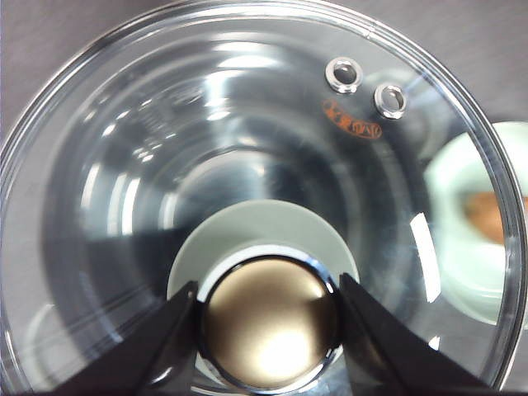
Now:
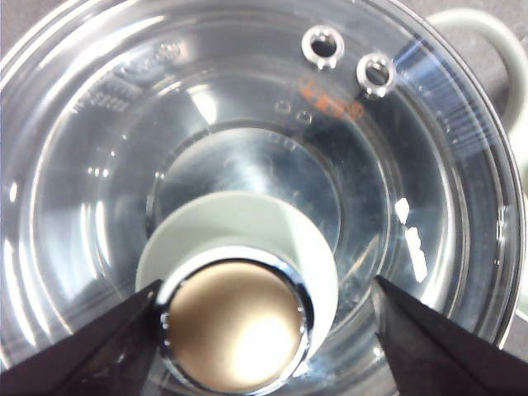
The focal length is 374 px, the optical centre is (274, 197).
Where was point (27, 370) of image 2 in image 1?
on the gripper
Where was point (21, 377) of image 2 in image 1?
on the gripper
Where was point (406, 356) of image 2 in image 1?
on the gripper
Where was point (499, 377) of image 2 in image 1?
on the gripper
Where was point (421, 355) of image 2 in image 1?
on the gripper
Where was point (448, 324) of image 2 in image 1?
on the gripper
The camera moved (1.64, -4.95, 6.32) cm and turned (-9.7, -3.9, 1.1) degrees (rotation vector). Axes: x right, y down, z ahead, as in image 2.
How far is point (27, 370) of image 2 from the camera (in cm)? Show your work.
In image 1: it moves with the camera, so can't triangulate
Depth ≈ 7.3 cm
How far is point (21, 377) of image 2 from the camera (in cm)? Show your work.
In image 1: it moves with the camera, so can't triangulate
Depth ≈ 7.1 cm
